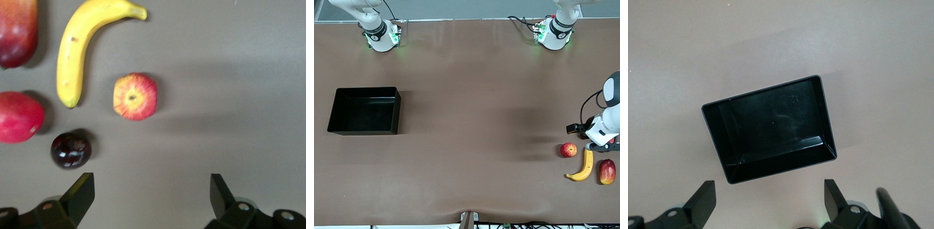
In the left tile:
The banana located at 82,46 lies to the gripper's left.
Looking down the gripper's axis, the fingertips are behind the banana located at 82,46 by 5.2 in.
